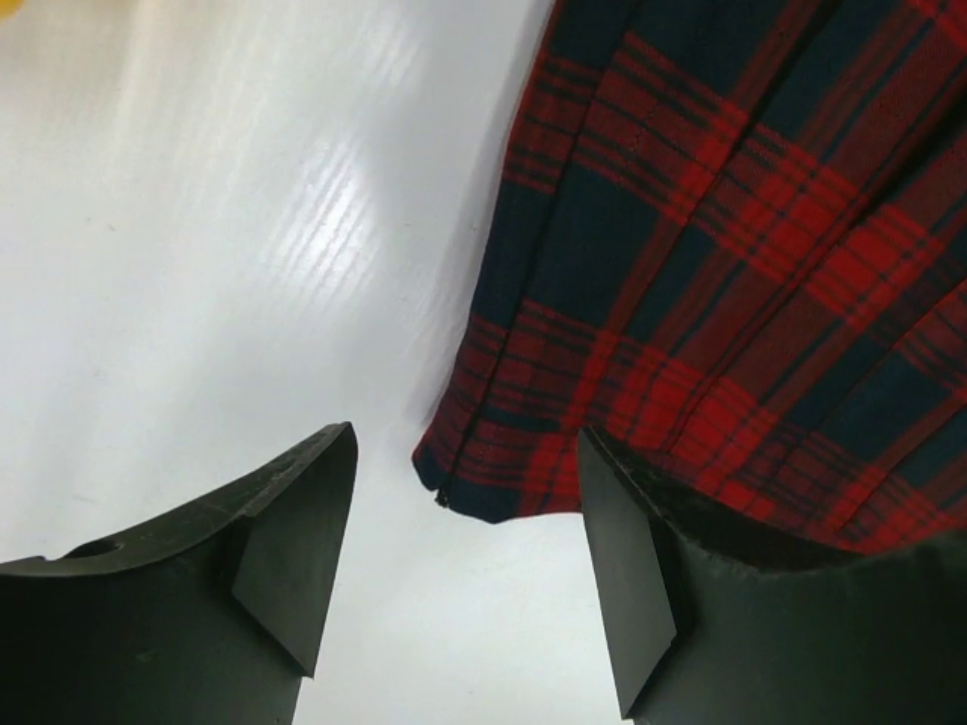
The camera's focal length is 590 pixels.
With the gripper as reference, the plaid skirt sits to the right.
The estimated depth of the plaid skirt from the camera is 0.205 m.
